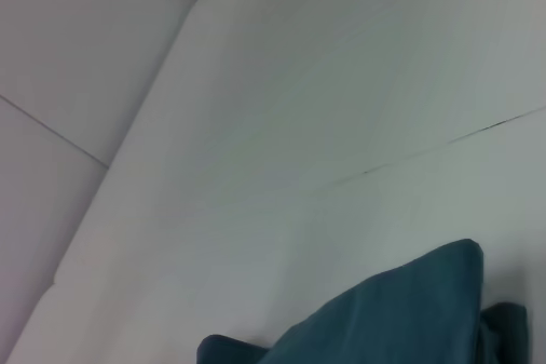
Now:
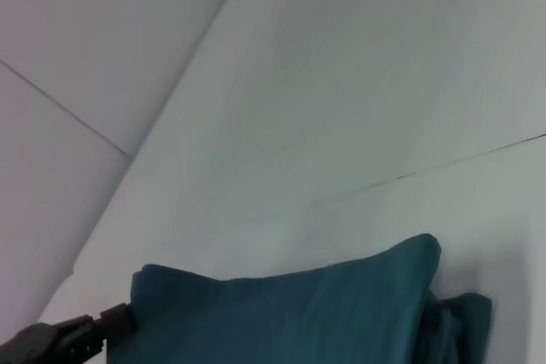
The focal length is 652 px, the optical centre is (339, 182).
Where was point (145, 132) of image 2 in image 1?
[120, 139]
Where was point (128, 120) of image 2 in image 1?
[102, 128]
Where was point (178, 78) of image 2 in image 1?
[150, 83]
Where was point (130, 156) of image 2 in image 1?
[106, 164]
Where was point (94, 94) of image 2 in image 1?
[66, 104]
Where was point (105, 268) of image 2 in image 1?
[86, 277]
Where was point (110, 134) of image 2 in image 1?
[85, 143]
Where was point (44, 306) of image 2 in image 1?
[28, 317]
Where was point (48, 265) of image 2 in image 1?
[29, 277]
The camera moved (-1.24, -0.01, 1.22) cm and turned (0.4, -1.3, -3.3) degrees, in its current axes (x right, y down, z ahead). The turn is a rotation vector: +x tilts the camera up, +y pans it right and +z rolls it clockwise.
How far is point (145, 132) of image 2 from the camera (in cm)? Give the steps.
Same point in image 1: (120, 139)
Lens distortion: small
Corrected for the turn = (120, 139) rotated by (-0.4, 1.3, 3.3) degrees = (139, 132)
Disparity in x = 139 - 145 = -6 px, too small to triangulate
Depth ≈ 105.7 cm
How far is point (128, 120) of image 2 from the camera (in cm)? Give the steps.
Same point in image 1: (102, 128)
Lens distortion: small
Corrected for the turn = (102, 128) rotated by (-0.4, 1.3, 3.3) degrees = (122, 120)
Disparity in x = 122 - 128 = -6 px, too small to triangulate
Depth ≈ 103.8 cm
